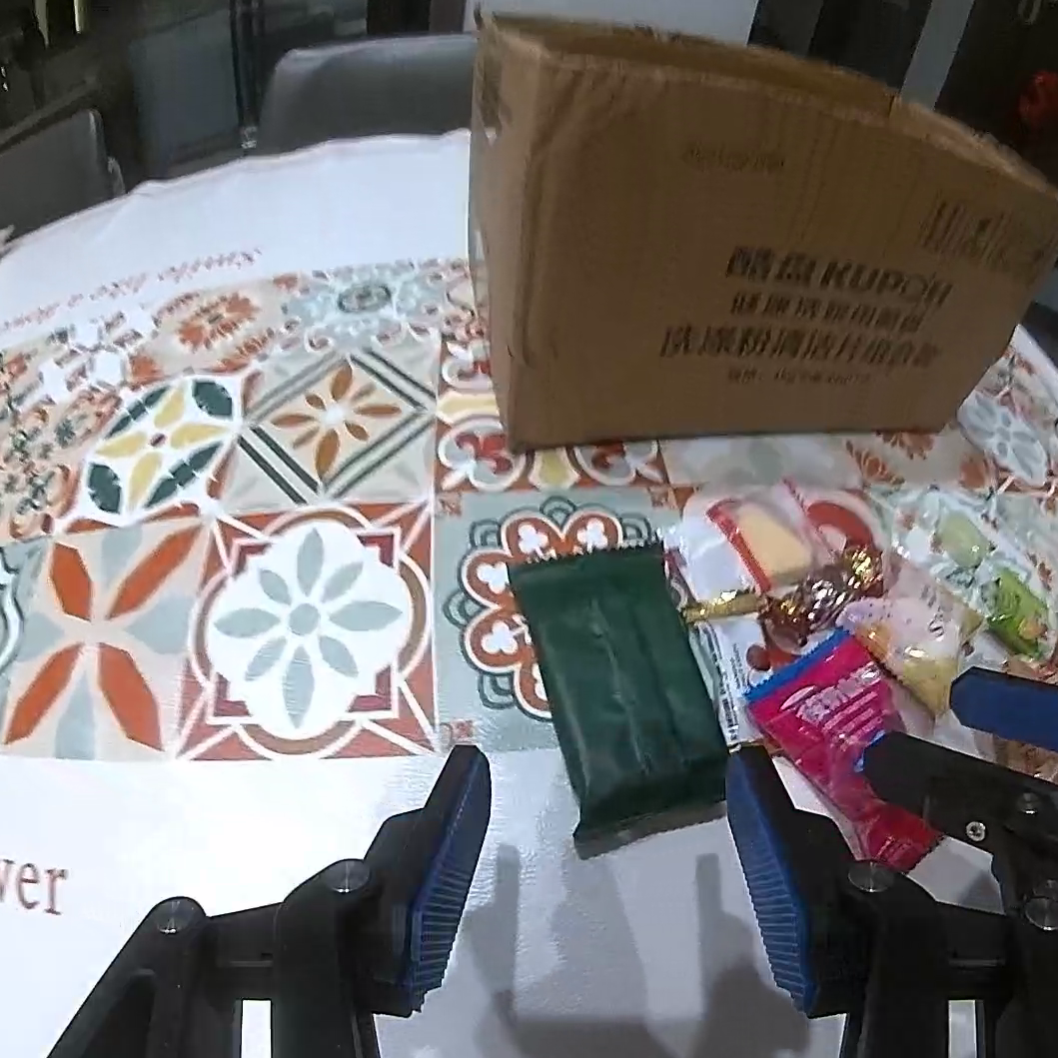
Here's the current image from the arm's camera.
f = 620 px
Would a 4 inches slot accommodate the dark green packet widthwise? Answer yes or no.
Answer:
yes
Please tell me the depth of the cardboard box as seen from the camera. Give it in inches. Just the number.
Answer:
6.4
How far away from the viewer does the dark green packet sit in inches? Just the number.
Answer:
6.9
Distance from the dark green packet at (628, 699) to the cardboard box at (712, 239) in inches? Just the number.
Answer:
5.6
